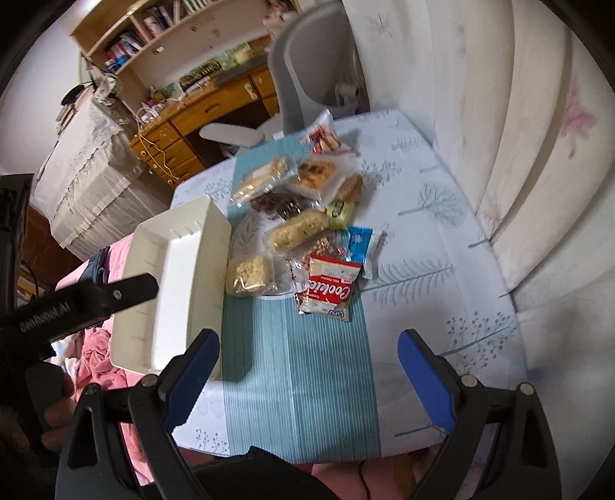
Pixel (379, 123) lies at roughly 480 mm from the camera.
Comparing the cookie packet @ (329, 294) with pixel (241, 224), the nearer to the camera is the cookie packet @ (329, 294).
Pixel (310, 244) sits 387 mm from the camera.
Measured from the camera, the closer of pixel (174, 214) and pixel (311, 121) is pixel (174, 214).
The distance from pixel (174, 214) to the cookie packet @ (329, 294) is 341 mm.
The distance from the camera to pixel (501, 285) is 269 mm.
